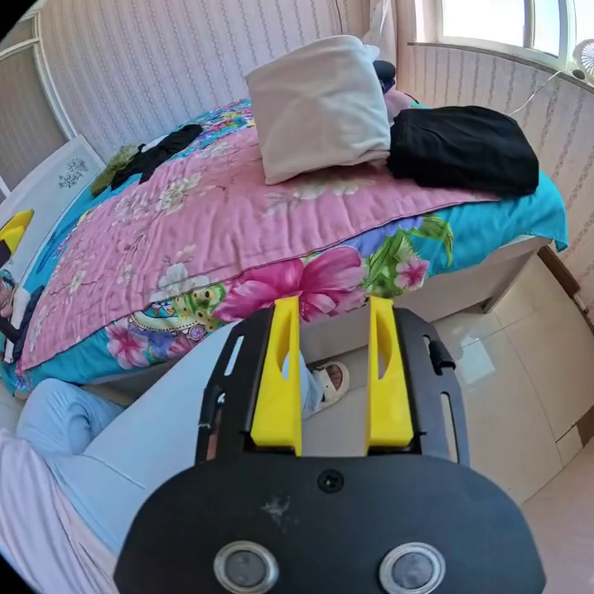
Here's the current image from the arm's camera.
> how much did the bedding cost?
Can't tell from the photo
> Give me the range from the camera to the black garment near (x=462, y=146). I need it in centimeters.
34.6 cm.
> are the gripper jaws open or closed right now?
Open
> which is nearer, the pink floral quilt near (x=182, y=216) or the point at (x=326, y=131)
The point at (x=326, y=131).
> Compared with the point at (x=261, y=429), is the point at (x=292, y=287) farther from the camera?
Yes.
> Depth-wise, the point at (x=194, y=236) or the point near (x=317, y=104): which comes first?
The point near (x=317, y=104).
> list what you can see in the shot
A bed with pink and blue floral bedding, a folded white item, black and other clothes, a person's legs in light blue pants, a small fan by the window, and a black and yellow gripper.
